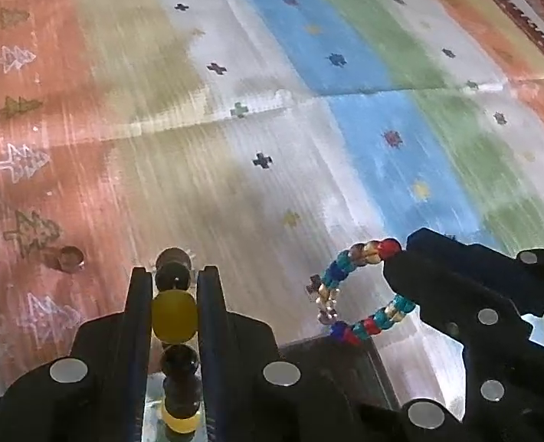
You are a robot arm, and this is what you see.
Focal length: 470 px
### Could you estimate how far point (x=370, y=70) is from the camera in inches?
19.7 inches

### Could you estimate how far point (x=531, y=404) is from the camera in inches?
4.1 inches

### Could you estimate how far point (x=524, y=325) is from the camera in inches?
5.2 inches

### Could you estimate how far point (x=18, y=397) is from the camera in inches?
2.7 inches

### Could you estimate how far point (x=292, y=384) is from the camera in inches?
3.3 inches

